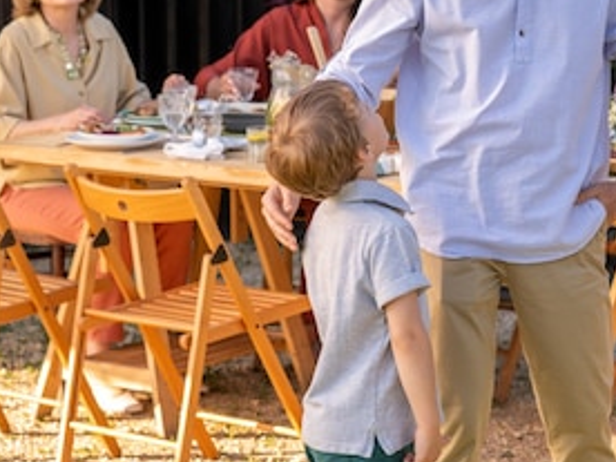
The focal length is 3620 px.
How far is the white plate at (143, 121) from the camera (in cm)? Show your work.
Edge pixels: (115, 121), (163, 122)
Actual size ≈ 13.1 cm
Apparent size = √((163 - 115)² + (122 - 121)²) = 48 px
Distance = focal length × actual size / apparent size = 3620 × 13.1 / 48 = 988.0 cm
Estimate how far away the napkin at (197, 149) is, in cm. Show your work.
Edge pixels: (163, 149), (224, 149)
Actual size ≈ 15.5 cm
Apparent size = 224 - 163 = 61 px
Distance = focal length × actual size / apparent size = 3620 × 15.5 / 61 = 919.8 cm
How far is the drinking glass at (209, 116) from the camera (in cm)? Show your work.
Edge pixels: (207, 99), (207, 139)
Actual size ≈ 10.3 cm
Apparent size = 139 - 99 = 40 px
Distance = focal length × actual size / apparent size = 3620 × 10.3 / 40 = 932.1 cm
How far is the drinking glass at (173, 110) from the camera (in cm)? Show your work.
Edge pixels: (176, 86), (176, 137)
Actual size ≈ 13.3 cm
Apparent size = 137 - 86 = 51 px
Distance = focal length × actual size / apparent size = 3620 × 13.3 / 51 = 944.0 cm
